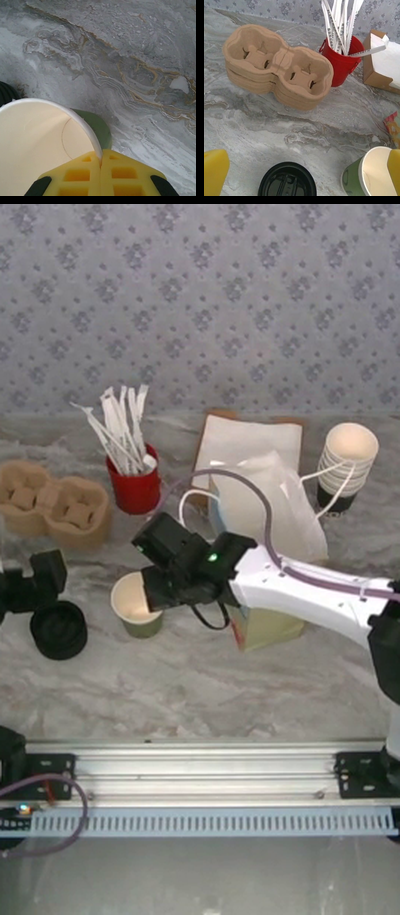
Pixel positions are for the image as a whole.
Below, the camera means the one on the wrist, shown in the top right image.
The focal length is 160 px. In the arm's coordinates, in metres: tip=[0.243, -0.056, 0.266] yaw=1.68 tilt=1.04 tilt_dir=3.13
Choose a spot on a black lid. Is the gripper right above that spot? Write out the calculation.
Black lid: pixel (287, 179)
Going straight down, the gripper lands at: (283, 186)
Gap right in the picture ≈ 0.006 m
Gap up in the picture ≈ 0.009 m
Picture right, in the arm's axes = (cos(yaw), sin(yaw)) = (cos(1.68), sin(1.68)) = (-0.109, 0.994)
Picture up, in the arm's axes = (-sin(yaw), cos(yaw)) = (-0.994, -0.109)
Move = gap right × picture right + gap up × picture up = 0.006 × (-0.109, 0.994) + 0.009 × (-0.994, -0.109) = (-0.010, 0.005) m
New position = tip + move = (0.243, -0.056) + (-0.010, 0.005) = (0.233, -0.051) m
Distance to move = √((-0.010)² + 0.005²) = 0.011 m
Lined up (within 0.02 m)? 0.011 < 0.02, so yes
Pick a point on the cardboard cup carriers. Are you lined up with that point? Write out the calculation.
Cardboard cup carriers: pixel (279, 67)
Going straight down, the gripper lands at: (283, 186)
Gap right in the picture ≈ -0.028 m
Gap up in the picture ≈ 0.193 m
Picture right, in the arm's axes = (cos(yaw), sin(yaw)) = (cos(1.68), sin(1.68)) = (-0.109, 0.994)
Picture up, in the arm's axes = (-sin(yaw), cos(yaw)) = (-0.994, -0.109)
Move = gap right × picture right + gap up × picture up = -0.028 × (-0.109, 0.994) + 0.193 × (-0.994, -0.109) = (-0.189, -0.049) m
New position = tip + move = (0.243, -0.056) + (-0.189, -0.049) = (0.054, -0.105) m
Distance to move = √((-0.189)² + (-0.049)²) = 0.195 m
Lined up (within 0.02 m)? 0.195 ≥ 0.02, so no
